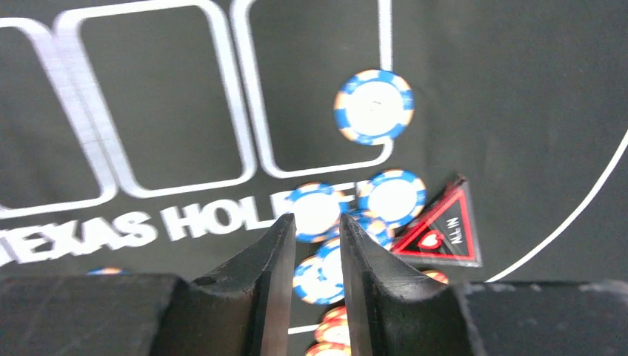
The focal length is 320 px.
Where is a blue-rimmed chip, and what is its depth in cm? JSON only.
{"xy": [373, 107], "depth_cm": 16.8}
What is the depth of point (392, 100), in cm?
16.8
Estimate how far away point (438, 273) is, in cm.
22.1
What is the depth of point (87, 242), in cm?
18.9
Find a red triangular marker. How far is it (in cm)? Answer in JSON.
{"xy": [437, 241], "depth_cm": 20.6}
